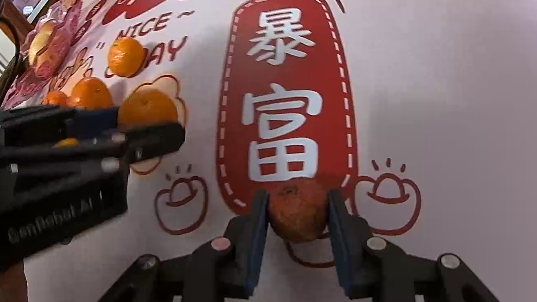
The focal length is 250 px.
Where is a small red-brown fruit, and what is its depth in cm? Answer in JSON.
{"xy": [297, 203], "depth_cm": 10.2}
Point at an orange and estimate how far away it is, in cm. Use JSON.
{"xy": [127, 52], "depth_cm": 18.7}
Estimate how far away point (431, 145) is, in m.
0.146
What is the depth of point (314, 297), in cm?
11.7
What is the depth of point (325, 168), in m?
0.149
